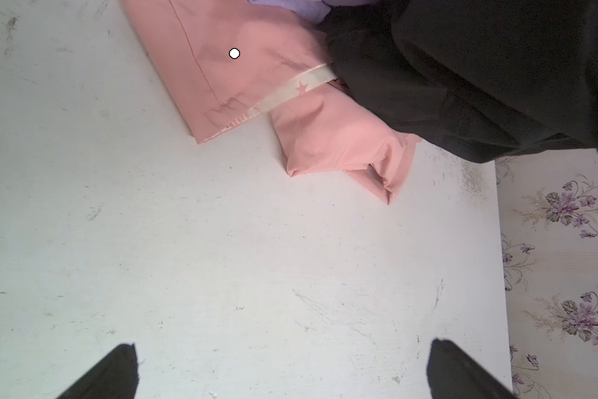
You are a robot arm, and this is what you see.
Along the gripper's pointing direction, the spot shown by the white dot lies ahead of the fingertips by 18.5 centimetres.
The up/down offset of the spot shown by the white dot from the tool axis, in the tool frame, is 7.0 centimetres up.
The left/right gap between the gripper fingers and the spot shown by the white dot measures 3.6 centimetres left.
